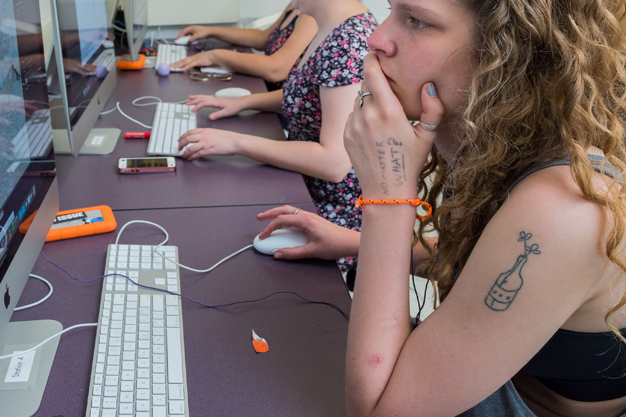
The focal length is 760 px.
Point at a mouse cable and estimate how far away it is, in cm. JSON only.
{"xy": [167, 240], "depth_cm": 108.1}
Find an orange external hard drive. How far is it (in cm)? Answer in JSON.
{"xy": [77, 222], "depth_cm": 109.8}
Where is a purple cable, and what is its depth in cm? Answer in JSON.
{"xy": [194, 300], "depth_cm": 94.8}
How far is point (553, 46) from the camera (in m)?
0.782
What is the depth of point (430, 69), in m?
0.847
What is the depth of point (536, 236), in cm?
73.7
